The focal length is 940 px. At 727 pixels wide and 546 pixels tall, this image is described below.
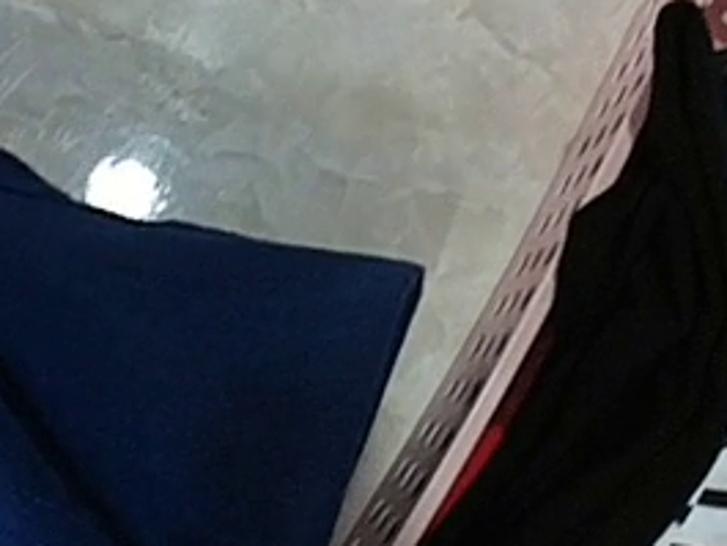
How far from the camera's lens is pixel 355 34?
1.030 ft

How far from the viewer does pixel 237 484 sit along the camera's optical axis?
0.282m

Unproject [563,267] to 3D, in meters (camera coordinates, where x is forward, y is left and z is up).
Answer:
(0.229, -0.049, 0.001)

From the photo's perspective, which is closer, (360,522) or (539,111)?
(360,522)

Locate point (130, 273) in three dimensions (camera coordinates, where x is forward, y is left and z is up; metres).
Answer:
(0.282, 0.071, -0.001)

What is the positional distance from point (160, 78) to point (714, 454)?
209 millimetres

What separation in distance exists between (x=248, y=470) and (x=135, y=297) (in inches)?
2.49

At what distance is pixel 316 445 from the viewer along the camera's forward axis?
0.963 feet

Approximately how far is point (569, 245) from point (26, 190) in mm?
169

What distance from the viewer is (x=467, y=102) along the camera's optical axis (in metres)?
0.319

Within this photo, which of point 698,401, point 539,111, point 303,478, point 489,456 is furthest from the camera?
point 539,111

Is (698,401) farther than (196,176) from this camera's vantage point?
No

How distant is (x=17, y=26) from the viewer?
295 millimetres

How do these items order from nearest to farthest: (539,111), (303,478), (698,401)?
1. (698,401)
2. (303,478)
3. (539,111)

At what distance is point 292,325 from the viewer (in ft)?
0.974

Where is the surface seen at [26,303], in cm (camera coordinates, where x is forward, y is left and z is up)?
(26.4, 9.9, -1.1)

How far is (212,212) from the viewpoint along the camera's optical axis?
30.3cm

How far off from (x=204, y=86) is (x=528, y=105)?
0.370ft

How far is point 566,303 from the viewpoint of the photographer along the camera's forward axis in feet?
0.744

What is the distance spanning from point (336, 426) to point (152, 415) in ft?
0.193

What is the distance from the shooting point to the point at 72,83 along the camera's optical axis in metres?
0.297
